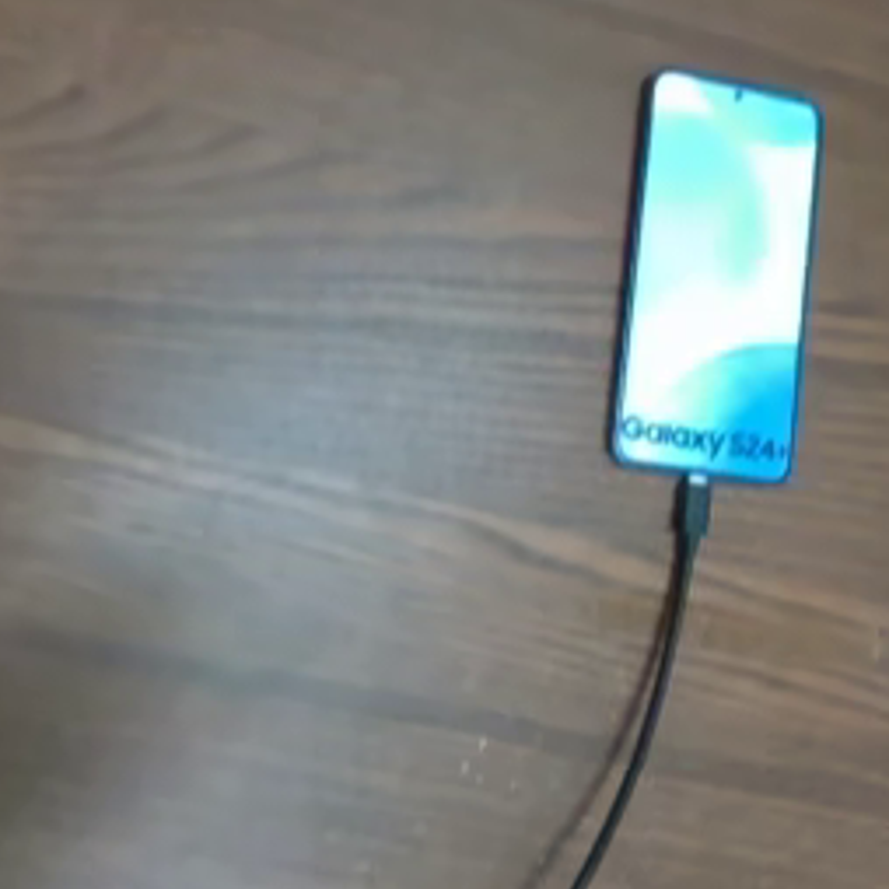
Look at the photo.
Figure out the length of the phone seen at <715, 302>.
15.5 centimetres
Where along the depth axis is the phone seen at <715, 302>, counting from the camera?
44.3 centimetres
